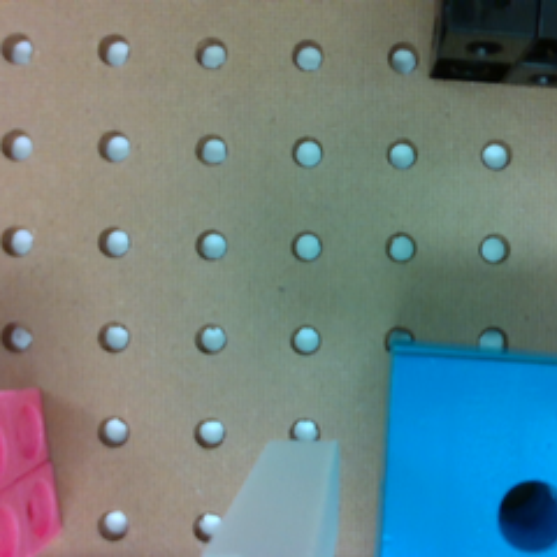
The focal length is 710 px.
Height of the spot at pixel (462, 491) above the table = 3.1 cm.
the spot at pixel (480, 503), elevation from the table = 3.1 cm.
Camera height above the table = 19.2 cm.
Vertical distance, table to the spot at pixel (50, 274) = 0.0 cm.
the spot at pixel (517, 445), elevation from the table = 3.1 cm.
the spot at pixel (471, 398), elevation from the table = 3.1 cm.
